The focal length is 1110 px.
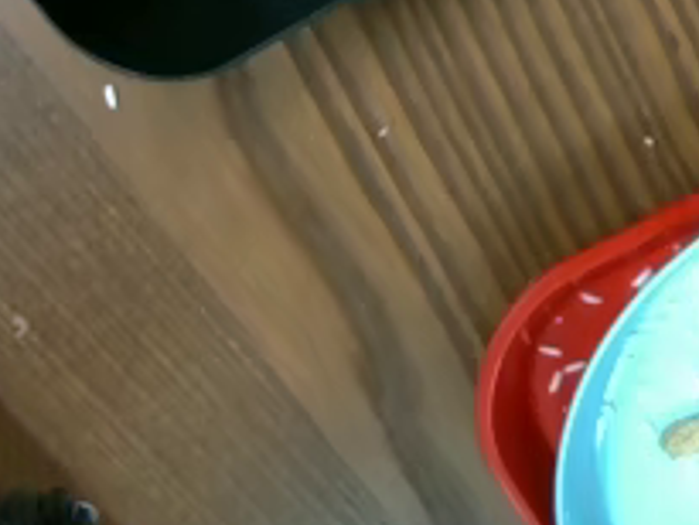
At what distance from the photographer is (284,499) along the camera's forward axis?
0.329 metres

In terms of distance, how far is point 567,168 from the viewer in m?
0.278

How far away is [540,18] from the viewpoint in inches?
10.33

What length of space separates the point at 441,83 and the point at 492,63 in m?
0.014

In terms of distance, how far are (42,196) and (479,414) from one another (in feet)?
0.399

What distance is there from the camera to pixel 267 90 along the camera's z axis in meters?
0.279

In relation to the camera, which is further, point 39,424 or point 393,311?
point 39,424

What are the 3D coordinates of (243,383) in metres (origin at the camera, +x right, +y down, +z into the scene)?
(-0.026, 0.031, 0.314)

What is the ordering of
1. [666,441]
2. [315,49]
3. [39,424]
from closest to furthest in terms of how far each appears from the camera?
[315,49]
[666,441]
[39,424]

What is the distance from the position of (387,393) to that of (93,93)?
0.350 ft

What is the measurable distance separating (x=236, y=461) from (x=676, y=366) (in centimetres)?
12.3

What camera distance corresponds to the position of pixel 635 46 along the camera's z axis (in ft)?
0.860

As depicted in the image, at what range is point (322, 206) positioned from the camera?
290 millimetres

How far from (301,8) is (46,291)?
0.110m

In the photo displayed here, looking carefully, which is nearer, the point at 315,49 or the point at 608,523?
the point at 315,49

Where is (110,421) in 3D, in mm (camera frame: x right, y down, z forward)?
(-60, 41, 324)

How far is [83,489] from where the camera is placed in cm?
33.4

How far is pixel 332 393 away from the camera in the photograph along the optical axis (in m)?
0.313

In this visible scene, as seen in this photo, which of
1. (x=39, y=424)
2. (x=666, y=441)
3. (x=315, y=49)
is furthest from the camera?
(x=39, y=424)

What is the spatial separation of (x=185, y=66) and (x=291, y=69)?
39mm

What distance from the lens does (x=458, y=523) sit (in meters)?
0.327

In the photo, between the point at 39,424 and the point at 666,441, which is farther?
the point at 39,424

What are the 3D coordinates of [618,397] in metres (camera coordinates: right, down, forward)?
(0.071, 0.036, 0.293)
